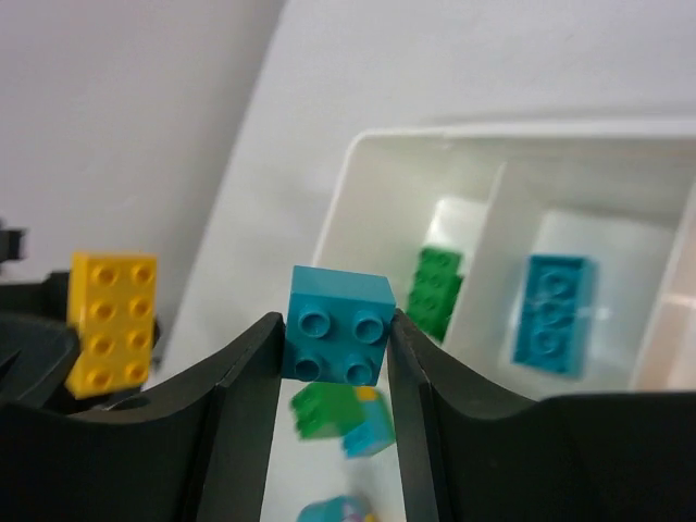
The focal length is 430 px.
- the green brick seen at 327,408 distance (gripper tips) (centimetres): 16.4
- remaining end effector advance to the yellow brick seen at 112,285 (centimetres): 3.3
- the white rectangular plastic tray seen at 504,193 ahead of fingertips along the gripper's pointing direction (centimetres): 9.8
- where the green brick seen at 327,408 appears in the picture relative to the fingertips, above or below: below
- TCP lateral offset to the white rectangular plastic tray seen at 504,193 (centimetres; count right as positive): +8.9
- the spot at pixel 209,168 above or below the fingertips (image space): above
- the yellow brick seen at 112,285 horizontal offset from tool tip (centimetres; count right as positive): -10.0
